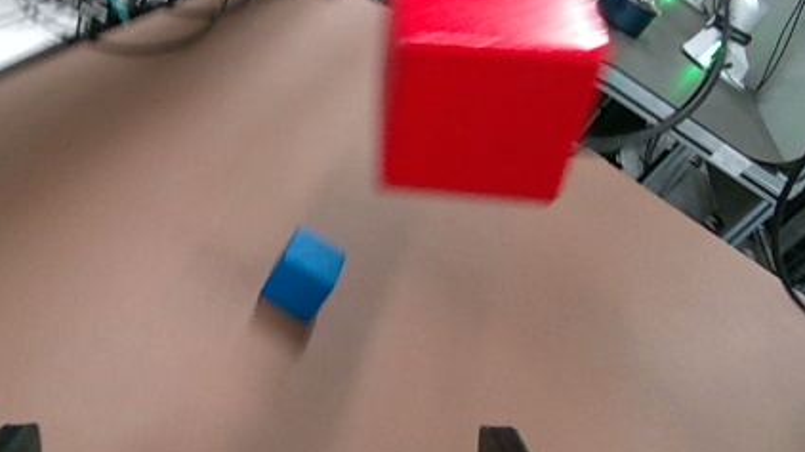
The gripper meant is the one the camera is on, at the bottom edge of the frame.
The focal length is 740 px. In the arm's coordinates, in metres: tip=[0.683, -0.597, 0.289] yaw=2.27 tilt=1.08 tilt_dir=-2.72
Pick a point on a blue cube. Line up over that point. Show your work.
Blue cube: at (304, 275)
Going straight down, the gripper lands: below the image
Gap right in the image ≈ 0.139 m
Gap up in the image ≈ 0.339 m
Image right, in the arm's axes = (cos(yaw), sin(yaw)) = (cos(2.27), sin(2.27)) = (-0.644, 0.765)
Image up, in the arm's axes = (-sin(yaw), cos(yaw)) = (-0.765, -0.644)
Move = gap right × image right + gap up × image up = 0.139 × (-0.644, 0.765) + 0.339 × (-0.765, -0.644) = (-0.349, -0.112) m
Target = tip + move = (0.683, -0.597) + (-0.349, -0.112) = (0.334, -0.709) m
Distance to move = √((-0.349)² + (-0.112)²) = 0.367 m
Already lined up (within 0.02 m)? 0.367 ≥ 0.02, so no
